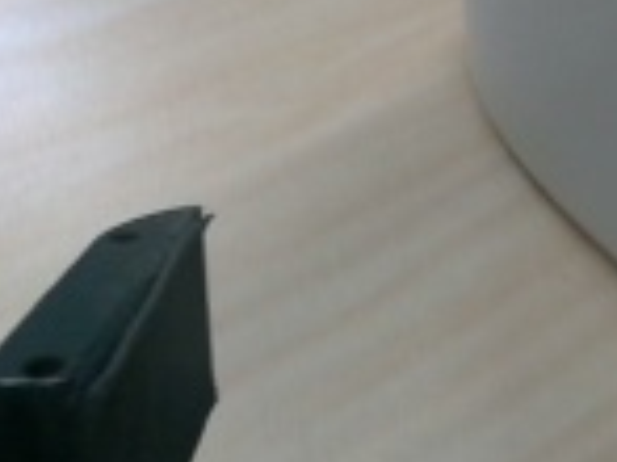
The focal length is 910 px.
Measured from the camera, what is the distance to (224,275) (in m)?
0.206

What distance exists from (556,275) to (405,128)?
5.7 centimetres

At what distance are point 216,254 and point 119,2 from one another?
0.099 m

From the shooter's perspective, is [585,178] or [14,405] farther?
[585,178]

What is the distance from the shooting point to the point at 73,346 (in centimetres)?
7.4

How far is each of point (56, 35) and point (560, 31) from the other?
15.2cm

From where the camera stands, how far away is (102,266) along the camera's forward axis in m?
0.089

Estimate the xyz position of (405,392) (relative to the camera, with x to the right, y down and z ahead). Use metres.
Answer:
(0.020, 0.032, 0.183)

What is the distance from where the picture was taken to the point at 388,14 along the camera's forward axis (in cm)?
25.6

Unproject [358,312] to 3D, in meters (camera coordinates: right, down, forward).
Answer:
(0.011, 0.017, 0.196)

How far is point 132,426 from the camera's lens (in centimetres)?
7.8

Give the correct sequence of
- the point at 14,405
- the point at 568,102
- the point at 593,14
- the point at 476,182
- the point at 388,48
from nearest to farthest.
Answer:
the point at 14,405, the point at 593,14, the point at 568,102, the point at 476,182, the point at 388,48

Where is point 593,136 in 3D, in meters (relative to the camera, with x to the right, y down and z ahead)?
(0.057, -0.019, 0.176)

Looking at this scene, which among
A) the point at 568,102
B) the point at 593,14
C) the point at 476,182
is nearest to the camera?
the point at 593,14

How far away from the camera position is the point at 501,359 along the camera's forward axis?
0.610ft

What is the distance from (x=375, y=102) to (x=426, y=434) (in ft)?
0.306

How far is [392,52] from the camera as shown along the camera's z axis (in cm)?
24.6

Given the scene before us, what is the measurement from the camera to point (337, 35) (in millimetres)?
253

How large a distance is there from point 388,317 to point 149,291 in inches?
4.53

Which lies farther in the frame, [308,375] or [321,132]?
[321,132]

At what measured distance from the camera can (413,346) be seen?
0.190 metres

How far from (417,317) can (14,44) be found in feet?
0.469

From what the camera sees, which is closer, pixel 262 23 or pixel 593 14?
pixel 593 14
